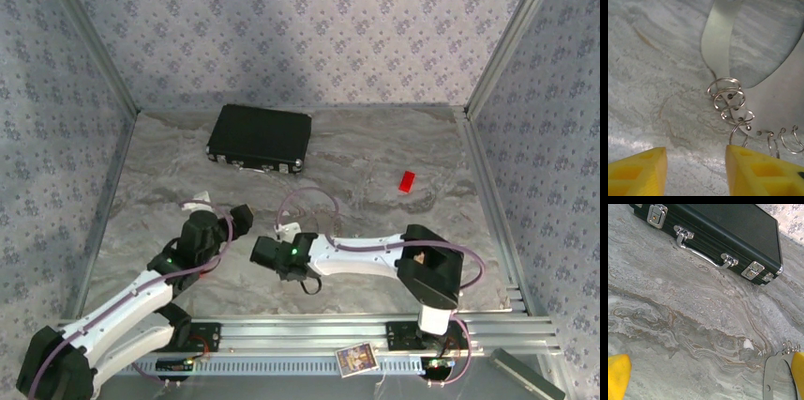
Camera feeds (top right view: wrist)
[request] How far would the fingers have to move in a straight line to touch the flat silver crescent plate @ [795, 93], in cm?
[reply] The separation between the fingertips and the flat silver crescent plate @ [795, 93] measures 9.5 cm.
